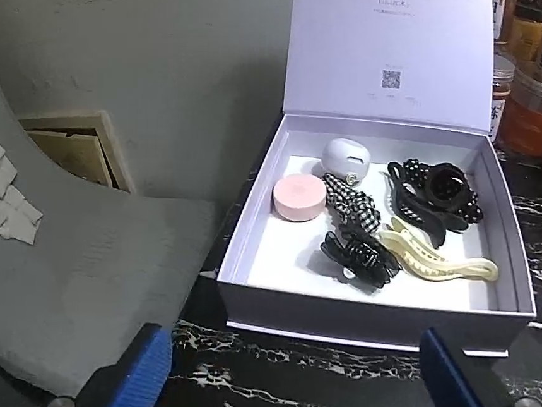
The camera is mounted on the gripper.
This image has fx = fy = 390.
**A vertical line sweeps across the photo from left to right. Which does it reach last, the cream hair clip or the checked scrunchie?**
the cream hair clip

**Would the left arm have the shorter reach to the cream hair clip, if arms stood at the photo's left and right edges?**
no

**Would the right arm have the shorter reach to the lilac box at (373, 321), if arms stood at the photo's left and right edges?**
yes

